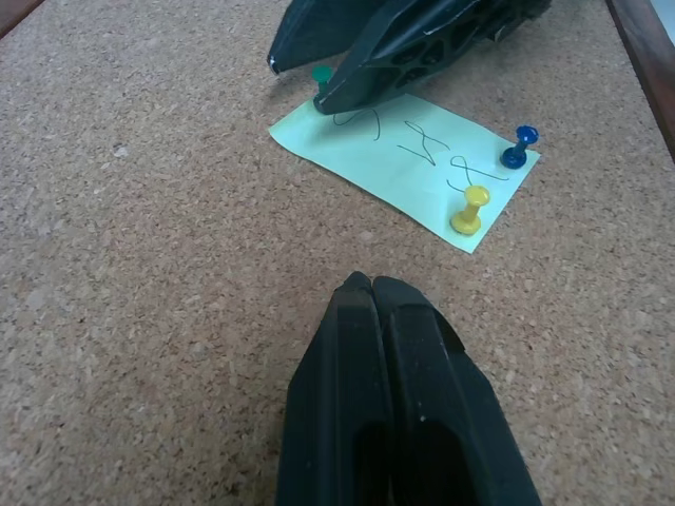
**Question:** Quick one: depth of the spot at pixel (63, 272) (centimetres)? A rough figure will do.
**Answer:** 11 centimetres

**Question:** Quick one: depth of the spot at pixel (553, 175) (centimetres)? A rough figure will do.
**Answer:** 13 centimetres

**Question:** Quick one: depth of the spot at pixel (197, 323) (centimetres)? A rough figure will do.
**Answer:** 10 centimetres

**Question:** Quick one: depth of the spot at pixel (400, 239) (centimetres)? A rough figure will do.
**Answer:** 12 centimetres

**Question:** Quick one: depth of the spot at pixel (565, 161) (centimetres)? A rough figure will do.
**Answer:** 14 centimetres

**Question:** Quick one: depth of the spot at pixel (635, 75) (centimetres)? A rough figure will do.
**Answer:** 16 centimetres

